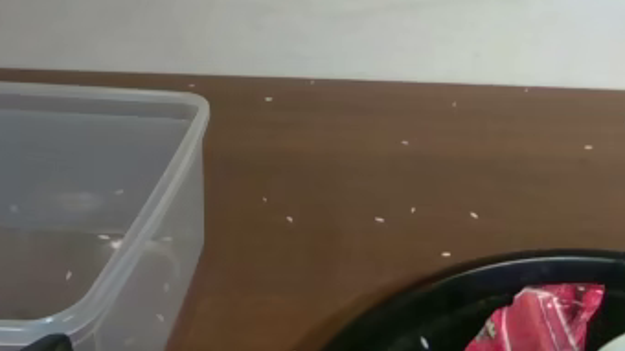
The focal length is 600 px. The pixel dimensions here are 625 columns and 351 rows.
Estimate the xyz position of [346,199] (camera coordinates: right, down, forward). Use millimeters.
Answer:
(26, 17, 440)

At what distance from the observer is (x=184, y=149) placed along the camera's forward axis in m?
0.301

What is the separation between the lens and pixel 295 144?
51.0 cm

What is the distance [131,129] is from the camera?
0.362 meters

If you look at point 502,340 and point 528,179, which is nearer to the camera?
point 502,340

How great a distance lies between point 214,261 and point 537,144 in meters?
0.299

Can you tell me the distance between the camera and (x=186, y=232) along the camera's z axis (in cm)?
33.7

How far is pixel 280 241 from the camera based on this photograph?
40.0 cm

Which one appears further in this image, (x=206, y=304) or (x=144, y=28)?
(x=144, y=28)

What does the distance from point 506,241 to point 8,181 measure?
1.056 feet

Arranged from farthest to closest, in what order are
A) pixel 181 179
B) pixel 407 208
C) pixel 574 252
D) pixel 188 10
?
pixel 188 10 > pixel 407 208 > pixel 574 252 > pixel 181 179

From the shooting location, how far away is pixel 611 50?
59.1 centimetres

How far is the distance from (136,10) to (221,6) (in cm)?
8.4

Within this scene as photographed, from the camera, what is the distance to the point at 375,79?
626 millimetres

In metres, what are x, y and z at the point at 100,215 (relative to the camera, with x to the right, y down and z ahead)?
(-0.134, 0.025, 0.399)

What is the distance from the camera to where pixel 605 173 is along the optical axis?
18.39 inches

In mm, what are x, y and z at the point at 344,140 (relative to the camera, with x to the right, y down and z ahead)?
(29, -30, 516)

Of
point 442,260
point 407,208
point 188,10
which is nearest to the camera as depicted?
point 442,260

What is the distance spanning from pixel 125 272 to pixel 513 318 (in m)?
0.205

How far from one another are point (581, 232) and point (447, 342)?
154 mm

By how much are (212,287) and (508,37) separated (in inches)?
15.86

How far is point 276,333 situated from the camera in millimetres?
333
